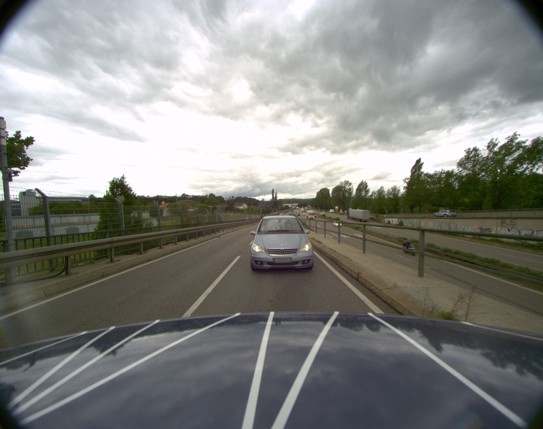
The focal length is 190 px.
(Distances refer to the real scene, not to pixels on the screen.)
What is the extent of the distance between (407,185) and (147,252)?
2918 inches

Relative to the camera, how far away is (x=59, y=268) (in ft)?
17.9

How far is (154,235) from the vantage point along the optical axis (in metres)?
9.74

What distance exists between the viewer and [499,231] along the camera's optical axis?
2924 centimetres

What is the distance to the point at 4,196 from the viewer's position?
4128 millimetres

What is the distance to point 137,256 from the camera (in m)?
7.52

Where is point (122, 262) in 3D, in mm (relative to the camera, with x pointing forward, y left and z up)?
(6730, 5289, -1628)

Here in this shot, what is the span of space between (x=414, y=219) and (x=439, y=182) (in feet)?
37.3

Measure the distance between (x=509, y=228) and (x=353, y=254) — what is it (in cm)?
3818

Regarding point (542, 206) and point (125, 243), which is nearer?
point (125, 243)

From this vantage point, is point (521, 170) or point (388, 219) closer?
point (521, 170)

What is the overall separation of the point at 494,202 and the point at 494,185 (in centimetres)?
496

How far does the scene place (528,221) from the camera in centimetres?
2592

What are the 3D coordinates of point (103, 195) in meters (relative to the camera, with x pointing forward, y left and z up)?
(10.31, 9.13, 1.13)

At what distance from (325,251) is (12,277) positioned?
8.75 metres

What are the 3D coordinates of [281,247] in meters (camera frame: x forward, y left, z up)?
(5.15, -0.23, -0.82)

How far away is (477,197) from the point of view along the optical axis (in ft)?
165

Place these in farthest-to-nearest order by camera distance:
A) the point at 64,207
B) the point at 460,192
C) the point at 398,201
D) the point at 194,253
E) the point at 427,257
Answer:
the point at 398,201, the point at 460,192, the point at 194,253, the point at 64,207, the point at 427,257

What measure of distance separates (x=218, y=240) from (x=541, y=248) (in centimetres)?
4008

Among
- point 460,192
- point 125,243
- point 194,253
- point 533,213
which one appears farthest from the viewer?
point 460,192

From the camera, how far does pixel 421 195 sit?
5352 cm

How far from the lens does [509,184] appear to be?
38622 millimetres

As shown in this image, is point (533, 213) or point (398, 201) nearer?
point (533, 213)
